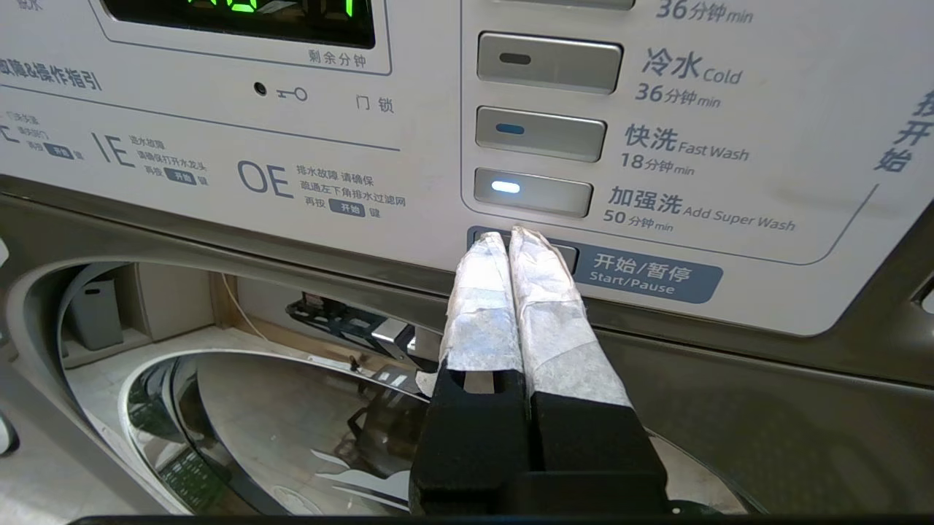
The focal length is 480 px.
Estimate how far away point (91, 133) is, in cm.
14.5
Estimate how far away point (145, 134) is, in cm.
13.9
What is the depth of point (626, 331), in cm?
14.0
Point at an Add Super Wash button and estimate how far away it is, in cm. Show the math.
Pixel: (533, 191)
Endpoints: (474, 184), (589, 202)
Size in the image = √((589 - 474)² + (202 - 184)²) = 116 px
True size ≈ 3.1 cm
Depth = focal length · true size / size in the image = 480 · 3.1 / 116 = 12.8 cm
